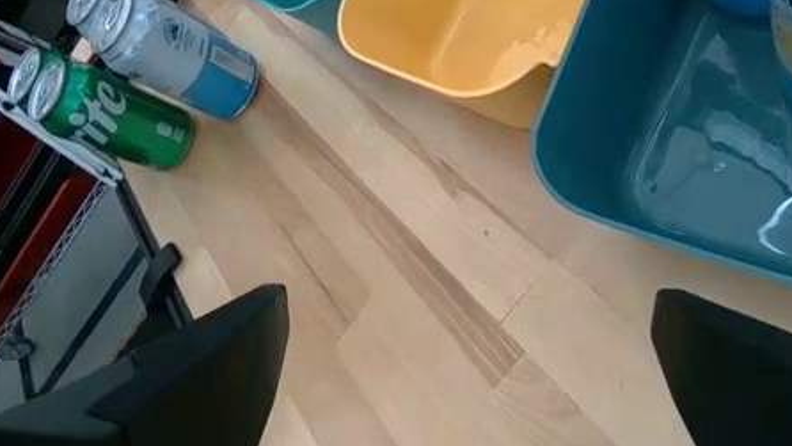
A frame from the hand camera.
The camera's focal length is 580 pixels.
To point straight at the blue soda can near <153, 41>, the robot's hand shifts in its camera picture up.
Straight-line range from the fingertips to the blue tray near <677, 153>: 0.21 m.
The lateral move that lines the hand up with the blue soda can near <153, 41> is 0.21 m left.
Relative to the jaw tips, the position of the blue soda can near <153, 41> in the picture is higher.
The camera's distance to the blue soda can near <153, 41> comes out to 0.42 m.
